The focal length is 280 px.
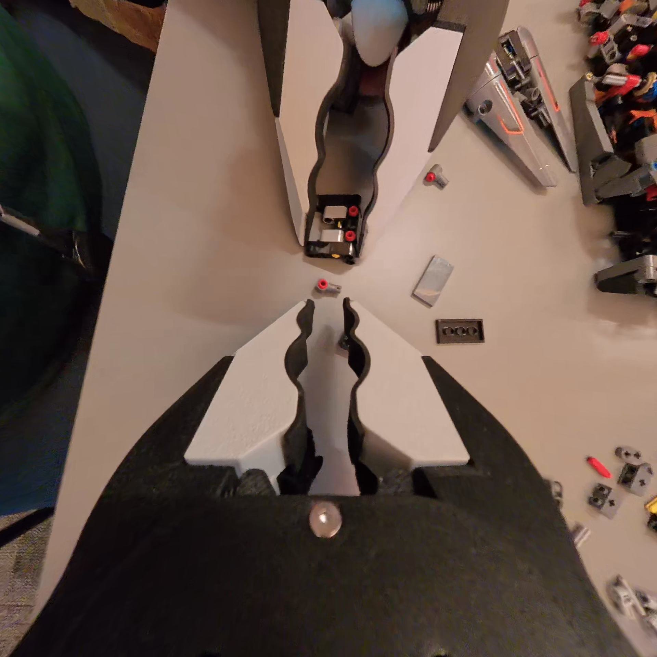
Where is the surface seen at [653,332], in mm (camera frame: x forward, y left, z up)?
(200, -236, -3)

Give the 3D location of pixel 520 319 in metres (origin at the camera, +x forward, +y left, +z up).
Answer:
(0.189, -0.132, 0.006)

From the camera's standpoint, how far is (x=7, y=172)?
0.484ft

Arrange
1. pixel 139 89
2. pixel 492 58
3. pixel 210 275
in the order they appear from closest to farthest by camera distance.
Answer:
pixel 210 275 < pixel 492 58 < pixel 139 89

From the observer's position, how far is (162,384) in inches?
6.16

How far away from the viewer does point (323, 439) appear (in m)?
0.163

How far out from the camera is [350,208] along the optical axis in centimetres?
17.2

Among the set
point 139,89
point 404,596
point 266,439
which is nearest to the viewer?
point 404,596

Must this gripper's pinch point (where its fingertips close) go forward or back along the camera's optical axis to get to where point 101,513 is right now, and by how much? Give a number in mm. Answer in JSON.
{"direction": "back", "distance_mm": 99}

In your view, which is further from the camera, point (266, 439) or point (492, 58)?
point (492, 58)

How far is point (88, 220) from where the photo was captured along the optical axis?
0.651 feet

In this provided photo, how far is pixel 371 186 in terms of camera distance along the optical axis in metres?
0.189

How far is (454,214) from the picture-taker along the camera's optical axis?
7.64 inches

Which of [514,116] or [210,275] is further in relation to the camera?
[514,116]

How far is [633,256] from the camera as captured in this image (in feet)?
0.648

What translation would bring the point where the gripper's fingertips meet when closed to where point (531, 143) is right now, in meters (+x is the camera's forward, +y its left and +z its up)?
(0.042, -0.143, 0.116)

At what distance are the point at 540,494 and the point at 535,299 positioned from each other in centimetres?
17.7

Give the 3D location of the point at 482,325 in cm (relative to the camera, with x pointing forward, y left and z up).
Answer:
(18.2, -10.1, 0.2)

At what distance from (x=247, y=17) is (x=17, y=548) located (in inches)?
48.92

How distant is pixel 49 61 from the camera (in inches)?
8.45

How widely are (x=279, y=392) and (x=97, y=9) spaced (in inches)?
32.20

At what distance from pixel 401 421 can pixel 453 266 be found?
0.146 m

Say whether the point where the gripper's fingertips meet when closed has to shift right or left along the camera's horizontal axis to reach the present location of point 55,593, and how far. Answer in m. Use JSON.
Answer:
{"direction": "left", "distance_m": 0.044}

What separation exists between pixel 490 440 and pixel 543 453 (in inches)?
6.22

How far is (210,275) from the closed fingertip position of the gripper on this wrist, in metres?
0.076

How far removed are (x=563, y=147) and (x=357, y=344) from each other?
9.47 inches

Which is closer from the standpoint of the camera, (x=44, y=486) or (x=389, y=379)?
(x=389, y=379)
